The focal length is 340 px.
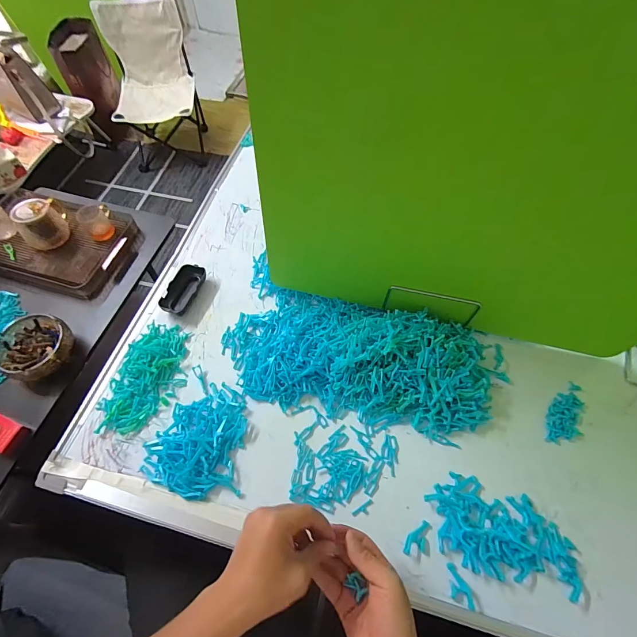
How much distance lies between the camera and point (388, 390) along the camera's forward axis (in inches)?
21.09

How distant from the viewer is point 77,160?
152.2 cm

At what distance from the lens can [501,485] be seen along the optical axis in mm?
491

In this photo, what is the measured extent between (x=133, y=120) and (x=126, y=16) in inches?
14.35

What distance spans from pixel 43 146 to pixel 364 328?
5.149 feet

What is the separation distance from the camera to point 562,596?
0.417m

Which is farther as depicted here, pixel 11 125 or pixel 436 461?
pixel 11 125

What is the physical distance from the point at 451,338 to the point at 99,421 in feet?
1.891

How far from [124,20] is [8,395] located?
5.046ft

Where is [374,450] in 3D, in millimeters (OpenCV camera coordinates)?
(83, 201, 509)

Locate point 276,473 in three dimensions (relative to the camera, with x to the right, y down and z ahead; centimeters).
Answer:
(-6.3, 22.9, 48.7)

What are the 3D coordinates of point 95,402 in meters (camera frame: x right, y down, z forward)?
(-0.362, 0.137, 0.531)

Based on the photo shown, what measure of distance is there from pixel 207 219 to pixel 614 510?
865 mm

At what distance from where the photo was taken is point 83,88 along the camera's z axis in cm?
152.2

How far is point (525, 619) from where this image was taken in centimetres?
40.9

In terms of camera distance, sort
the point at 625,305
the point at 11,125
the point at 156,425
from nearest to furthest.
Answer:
the point at 156,425, the point at 625,305, the point at 11,125

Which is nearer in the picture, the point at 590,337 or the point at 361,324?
the point at 361,324

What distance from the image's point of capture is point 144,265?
859mm

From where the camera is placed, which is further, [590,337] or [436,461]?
[590,337]

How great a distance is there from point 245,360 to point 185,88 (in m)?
1.556

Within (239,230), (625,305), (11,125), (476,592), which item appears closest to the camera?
(476,592)

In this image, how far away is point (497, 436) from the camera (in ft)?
1.723

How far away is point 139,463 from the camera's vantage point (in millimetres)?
484
